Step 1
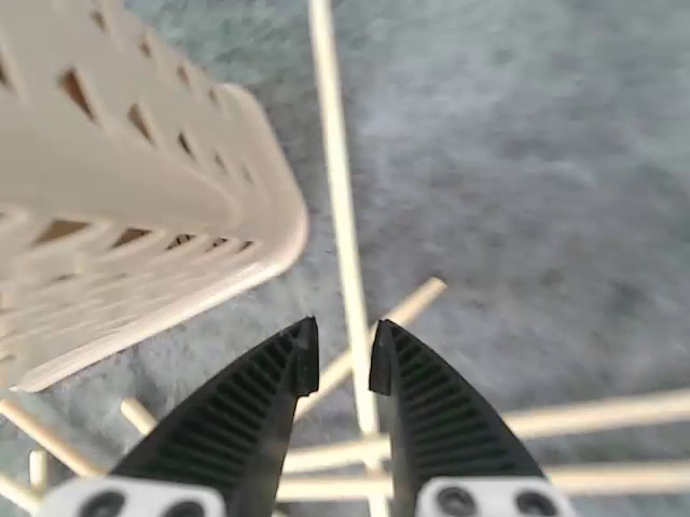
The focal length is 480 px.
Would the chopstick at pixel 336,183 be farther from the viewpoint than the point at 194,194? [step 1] yes
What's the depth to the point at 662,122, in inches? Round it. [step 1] 5 in
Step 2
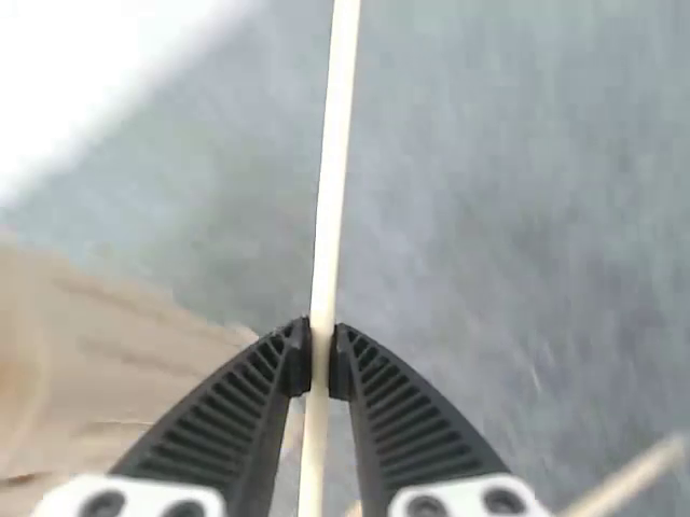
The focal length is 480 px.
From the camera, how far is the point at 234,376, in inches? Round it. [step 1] 4 in
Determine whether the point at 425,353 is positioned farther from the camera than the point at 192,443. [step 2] yes
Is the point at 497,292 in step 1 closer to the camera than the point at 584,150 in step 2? yes
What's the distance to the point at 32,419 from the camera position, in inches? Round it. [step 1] 7 in
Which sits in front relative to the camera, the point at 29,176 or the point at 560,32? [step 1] the point at 29,176
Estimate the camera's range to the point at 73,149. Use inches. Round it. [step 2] 15 in
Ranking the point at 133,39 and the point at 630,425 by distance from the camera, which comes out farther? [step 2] the point at 133,39
